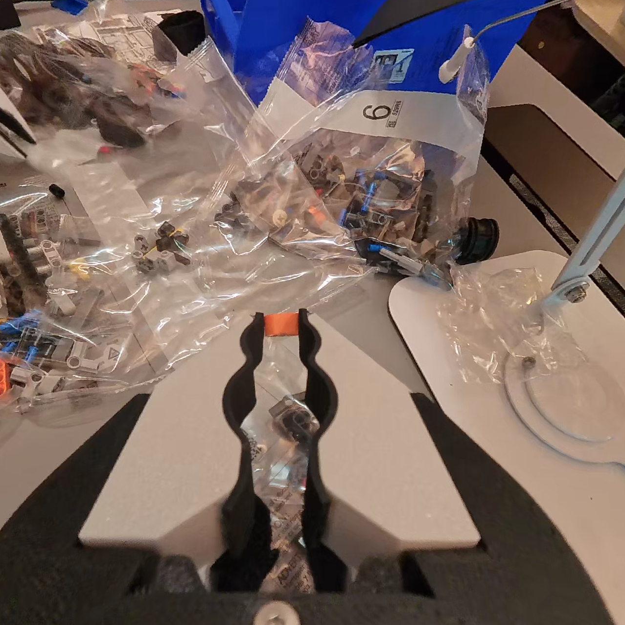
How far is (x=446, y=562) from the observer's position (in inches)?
2.30

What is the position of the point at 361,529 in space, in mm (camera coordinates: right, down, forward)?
(8, 37, 64)

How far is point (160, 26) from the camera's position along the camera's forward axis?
0.411 m

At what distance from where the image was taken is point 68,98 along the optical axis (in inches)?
12.46

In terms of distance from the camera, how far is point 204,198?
30.8 centimetres

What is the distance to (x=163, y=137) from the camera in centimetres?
32.4

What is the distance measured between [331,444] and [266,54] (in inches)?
14.69

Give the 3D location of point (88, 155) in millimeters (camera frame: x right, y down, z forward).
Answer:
(-179, -122, 315)

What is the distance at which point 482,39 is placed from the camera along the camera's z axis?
1.390ft

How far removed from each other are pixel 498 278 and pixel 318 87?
0.695ft

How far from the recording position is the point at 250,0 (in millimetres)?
320

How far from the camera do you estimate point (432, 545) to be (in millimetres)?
61

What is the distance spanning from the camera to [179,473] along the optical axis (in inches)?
2.72

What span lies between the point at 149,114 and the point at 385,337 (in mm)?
257

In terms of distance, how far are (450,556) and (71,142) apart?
14.68 inches

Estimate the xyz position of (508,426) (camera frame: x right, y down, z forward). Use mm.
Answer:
(116, 70, 240)
